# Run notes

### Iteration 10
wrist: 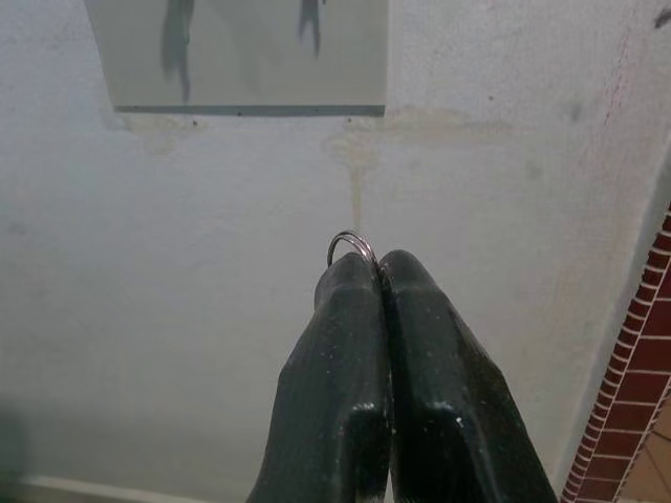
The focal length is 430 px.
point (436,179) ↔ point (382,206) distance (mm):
64
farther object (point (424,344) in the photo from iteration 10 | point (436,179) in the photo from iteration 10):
point (436,179) in the photo from iteration 10

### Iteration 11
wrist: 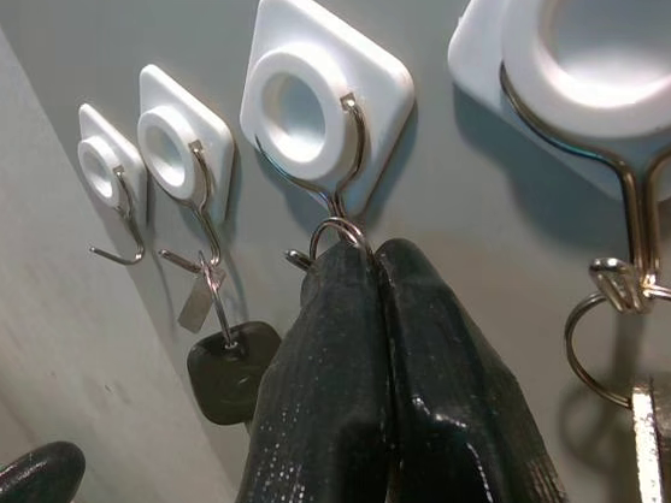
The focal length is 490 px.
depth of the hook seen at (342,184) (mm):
109
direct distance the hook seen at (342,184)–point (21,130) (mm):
226
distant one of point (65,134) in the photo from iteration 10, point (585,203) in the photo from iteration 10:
point (65,134) in the photo from iteration 10
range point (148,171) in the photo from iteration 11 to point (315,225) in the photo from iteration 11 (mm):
80
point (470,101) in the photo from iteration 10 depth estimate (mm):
399
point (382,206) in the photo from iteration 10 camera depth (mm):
464
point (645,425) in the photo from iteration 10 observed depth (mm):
520
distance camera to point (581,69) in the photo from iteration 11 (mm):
68
